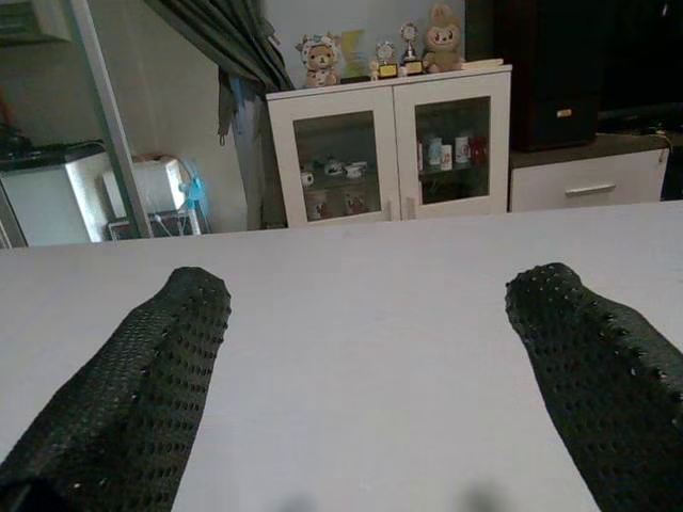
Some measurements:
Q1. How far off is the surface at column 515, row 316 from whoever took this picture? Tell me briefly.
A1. Around 10.3 cm.

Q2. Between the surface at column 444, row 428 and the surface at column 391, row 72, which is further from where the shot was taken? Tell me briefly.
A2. The surface at column 391, row 72 is the farther one.

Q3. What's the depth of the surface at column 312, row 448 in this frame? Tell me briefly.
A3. Estimated at 21.4 cm.

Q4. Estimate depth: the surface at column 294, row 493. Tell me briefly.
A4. About 19.1 cm.

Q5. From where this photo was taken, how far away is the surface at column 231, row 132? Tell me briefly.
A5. It's roughly 137.4 cm from the lens.

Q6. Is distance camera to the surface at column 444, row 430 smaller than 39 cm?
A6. yes

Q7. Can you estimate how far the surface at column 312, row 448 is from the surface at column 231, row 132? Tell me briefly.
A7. Roughly 129.9 cm in a straight line.

